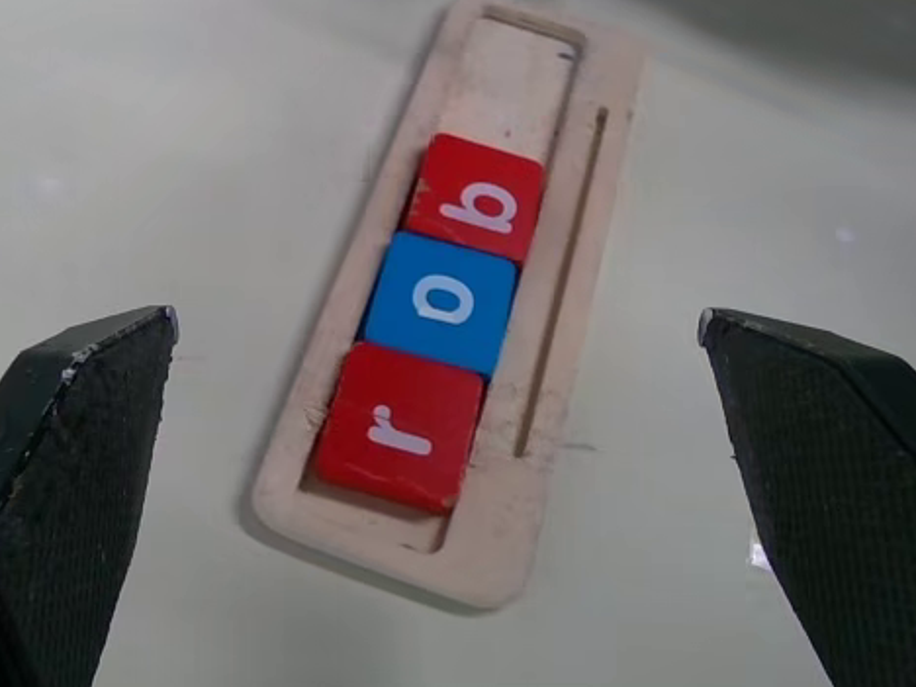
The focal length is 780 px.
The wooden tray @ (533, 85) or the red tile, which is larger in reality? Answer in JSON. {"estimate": "wooden tray"}
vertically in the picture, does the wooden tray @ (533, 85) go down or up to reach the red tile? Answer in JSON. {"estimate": "down"}
